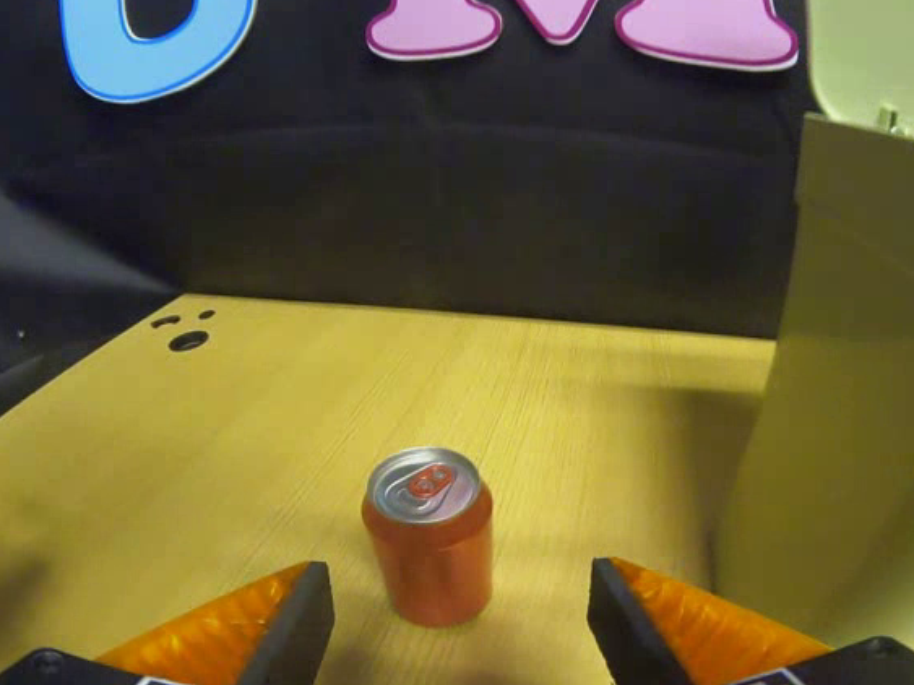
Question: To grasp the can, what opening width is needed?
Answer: Around 5.7 centimeters.

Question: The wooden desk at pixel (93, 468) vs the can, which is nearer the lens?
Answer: The can.

